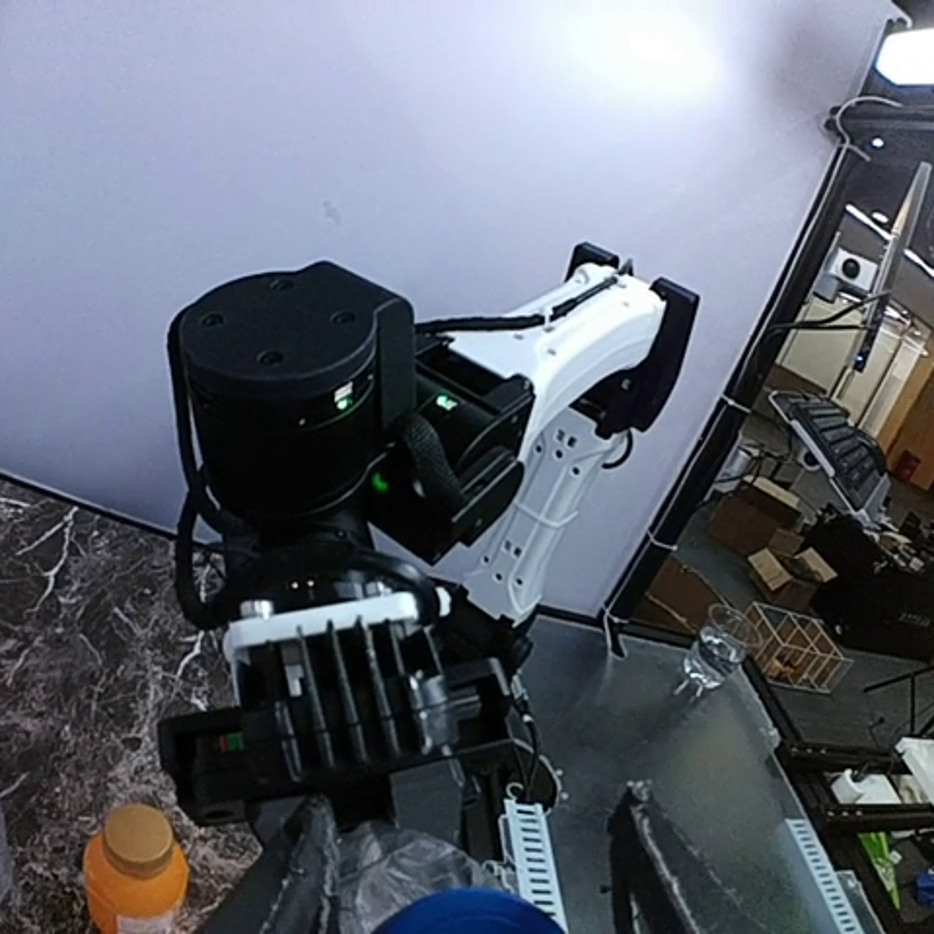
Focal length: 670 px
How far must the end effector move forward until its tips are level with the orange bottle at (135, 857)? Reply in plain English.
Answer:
That'd be 11.0 centimeters.
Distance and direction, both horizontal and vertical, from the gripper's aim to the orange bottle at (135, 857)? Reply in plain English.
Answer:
Jog 17.4 centimeters to the left and 21.1 centimeters down.
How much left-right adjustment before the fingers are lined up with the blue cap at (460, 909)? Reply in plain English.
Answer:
I'd say 0.3 centimeters to the left.
